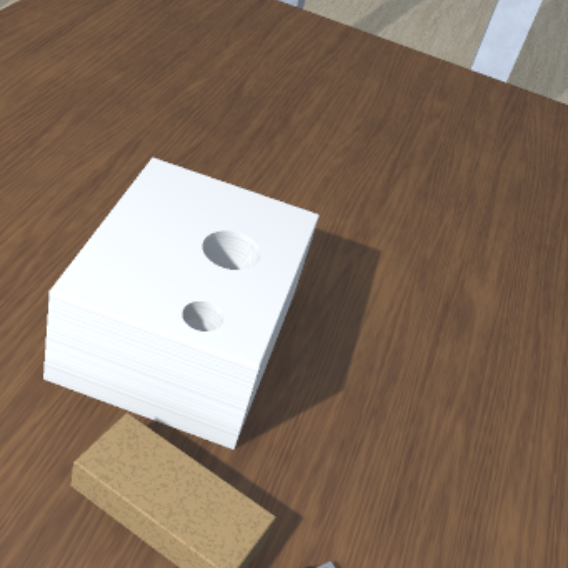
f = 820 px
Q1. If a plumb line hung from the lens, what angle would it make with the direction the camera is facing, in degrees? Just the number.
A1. 49

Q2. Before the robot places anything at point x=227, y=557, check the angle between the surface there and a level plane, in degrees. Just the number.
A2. 0

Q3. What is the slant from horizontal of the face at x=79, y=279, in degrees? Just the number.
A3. 0

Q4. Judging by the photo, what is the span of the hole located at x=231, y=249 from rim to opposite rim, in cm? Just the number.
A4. 4

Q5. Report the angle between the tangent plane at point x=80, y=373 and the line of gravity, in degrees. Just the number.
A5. 0

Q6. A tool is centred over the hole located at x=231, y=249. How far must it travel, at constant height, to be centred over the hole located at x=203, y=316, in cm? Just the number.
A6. 7

